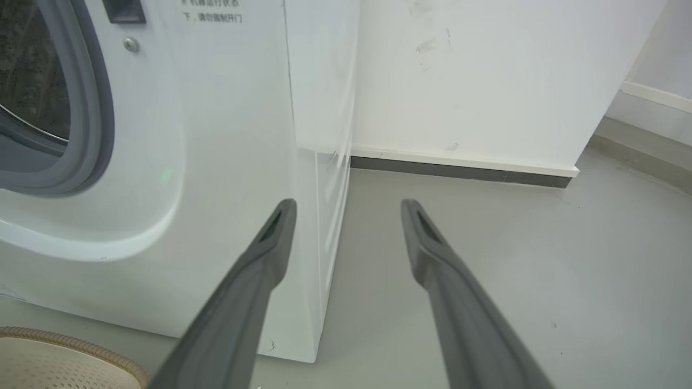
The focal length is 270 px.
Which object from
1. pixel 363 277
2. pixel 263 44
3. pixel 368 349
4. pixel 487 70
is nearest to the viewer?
pixel 263 44

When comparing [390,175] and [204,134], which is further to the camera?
[390,175]

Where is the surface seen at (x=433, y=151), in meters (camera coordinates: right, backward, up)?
(0.271, -0.805, 0.123)

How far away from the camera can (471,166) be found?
80.3cm

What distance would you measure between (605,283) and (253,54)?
805 mm

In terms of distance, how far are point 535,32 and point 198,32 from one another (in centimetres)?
75.9

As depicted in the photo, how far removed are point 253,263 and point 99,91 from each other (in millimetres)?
203

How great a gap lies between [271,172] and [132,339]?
48.6 centimetres

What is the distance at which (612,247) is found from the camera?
2.116ft

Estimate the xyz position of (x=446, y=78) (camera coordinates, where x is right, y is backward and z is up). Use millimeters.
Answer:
(265, -684, 293)

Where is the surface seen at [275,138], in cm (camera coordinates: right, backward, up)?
(-4.2, -16.4, 3.3)

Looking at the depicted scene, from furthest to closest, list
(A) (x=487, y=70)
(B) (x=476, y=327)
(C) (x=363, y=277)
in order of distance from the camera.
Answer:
(A) (x=487, y=70)
(C) (x=363, y=277)
(B) (x=476, y=327)

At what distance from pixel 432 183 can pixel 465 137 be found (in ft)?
0.54

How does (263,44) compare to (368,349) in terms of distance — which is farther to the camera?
(368,349)

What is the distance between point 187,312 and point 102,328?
255 millimetres

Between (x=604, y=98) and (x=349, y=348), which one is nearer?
(x=349, y=348)

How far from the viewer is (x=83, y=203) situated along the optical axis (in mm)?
266

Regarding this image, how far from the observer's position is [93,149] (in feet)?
0.70

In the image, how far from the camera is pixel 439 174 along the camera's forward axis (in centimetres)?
85.2

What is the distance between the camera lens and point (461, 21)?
0.61 m

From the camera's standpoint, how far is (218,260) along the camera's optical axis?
25.7 cm

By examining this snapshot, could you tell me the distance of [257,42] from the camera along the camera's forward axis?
13.2 cm

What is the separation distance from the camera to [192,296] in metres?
0.31
